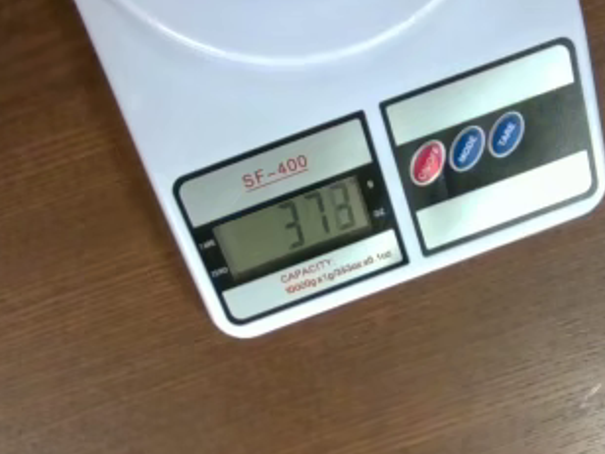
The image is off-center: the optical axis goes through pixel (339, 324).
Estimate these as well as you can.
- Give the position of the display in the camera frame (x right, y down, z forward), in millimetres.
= [-18, -32, 221]
